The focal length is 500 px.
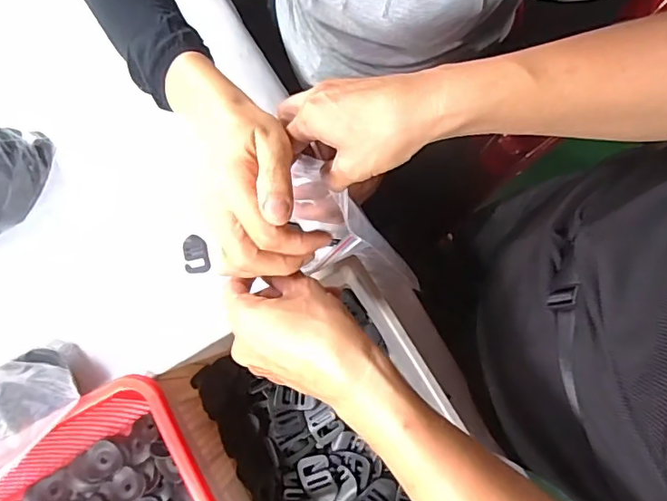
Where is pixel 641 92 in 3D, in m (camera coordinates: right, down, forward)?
(0.168, -0.086, 0.275)

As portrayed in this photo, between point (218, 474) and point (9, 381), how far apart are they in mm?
193

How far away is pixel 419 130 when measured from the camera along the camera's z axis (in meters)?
0.287

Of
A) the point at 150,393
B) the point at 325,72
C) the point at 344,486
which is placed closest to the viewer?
the point at 150,393

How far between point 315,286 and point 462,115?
0.437ft

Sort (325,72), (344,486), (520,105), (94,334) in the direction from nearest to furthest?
1. (520,105)
2. (344,486)
3. (94,334)
4. (325,72)

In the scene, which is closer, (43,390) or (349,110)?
(349,110)

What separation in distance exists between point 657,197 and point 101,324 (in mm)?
500

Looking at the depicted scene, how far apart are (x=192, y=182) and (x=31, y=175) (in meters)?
0.177

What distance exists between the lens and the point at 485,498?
0.850ft

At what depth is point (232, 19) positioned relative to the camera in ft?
1.900

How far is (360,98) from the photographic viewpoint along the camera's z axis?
0.968 ft

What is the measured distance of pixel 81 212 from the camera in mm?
546

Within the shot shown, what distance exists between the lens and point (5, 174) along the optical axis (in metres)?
0.501

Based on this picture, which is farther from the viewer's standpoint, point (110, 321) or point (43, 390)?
point (110, 321)

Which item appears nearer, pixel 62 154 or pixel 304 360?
pixel 304 360

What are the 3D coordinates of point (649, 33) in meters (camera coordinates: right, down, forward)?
(0.172, -0.118, 0.274)

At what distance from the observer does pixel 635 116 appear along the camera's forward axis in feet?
0.952

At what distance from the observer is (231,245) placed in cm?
30.3

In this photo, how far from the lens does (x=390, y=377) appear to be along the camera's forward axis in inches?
10.94

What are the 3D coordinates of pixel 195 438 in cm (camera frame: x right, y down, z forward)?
(-11.7, 15.8, 42.3)

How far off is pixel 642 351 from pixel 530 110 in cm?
14.0
